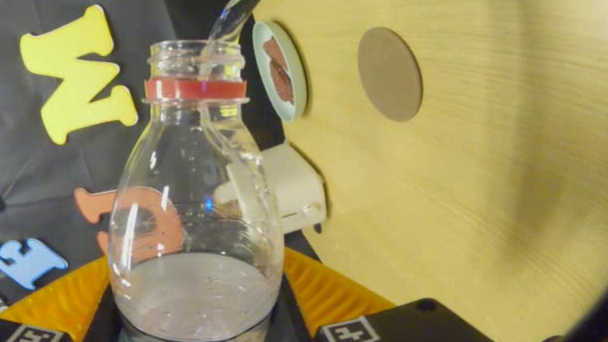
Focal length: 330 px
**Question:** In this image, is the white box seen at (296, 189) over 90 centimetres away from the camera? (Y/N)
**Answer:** N

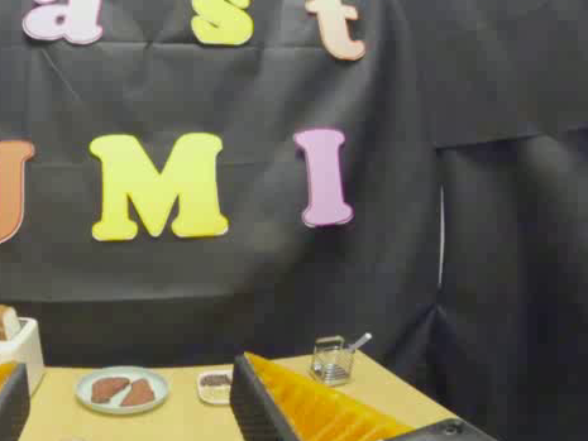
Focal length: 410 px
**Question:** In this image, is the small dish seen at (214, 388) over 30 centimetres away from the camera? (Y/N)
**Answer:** Y

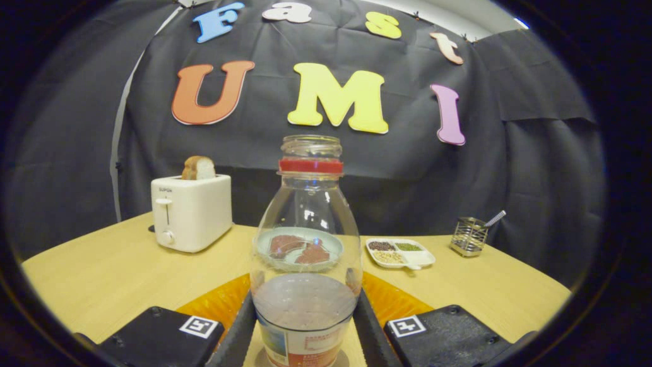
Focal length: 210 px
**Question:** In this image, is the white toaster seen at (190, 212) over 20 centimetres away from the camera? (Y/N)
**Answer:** Y

